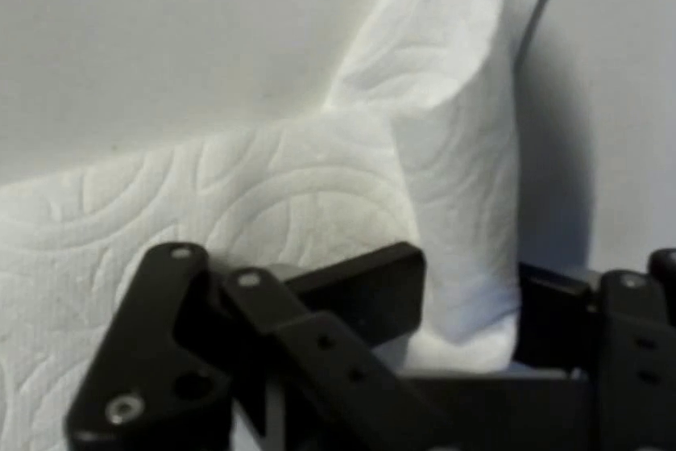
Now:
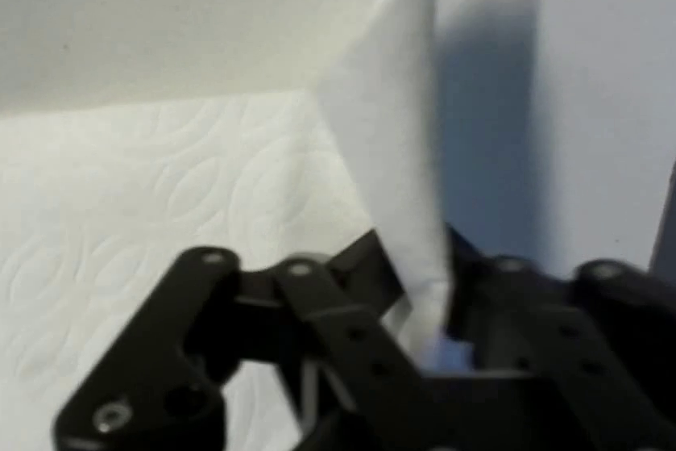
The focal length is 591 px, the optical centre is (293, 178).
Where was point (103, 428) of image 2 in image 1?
on the gripper
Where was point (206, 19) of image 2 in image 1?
[306, 104]
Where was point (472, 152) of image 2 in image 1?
hidden
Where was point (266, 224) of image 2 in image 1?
hidden
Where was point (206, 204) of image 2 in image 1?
hidden
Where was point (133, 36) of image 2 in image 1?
[204, 127]
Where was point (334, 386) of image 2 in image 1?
on the gripper
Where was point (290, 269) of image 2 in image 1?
on the gripper
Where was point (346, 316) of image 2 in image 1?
on the gripper
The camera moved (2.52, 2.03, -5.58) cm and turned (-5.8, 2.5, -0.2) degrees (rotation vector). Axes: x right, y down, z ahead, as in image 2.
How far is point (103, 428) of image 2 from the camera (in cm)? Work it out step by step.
Same point in image 1: it moves with the camera, so can't triangulate
Estimated depth ≈ 8.2 cm
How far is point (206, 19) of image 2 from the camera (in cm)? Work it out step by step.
Same point in image 1: (306, 104)
Lens distortion: small
Without the rotation = (306, 104) rotated by (5.8, -2.5, 0.2) degrees = (281, 42)
Shift in x = 281 − 206 = 75 px
Pixels from centre = 281 − 293 = -12 px
Depth = (focal length × move right − pixels from centre × move ahead) ÷ shift = (591 × 2.52 − (-12) × (-5.58)) ÷ 75 = (1489.32 − 66.96) ÷ 75 = 1422.36 ÷ 75 = 19.0 cm
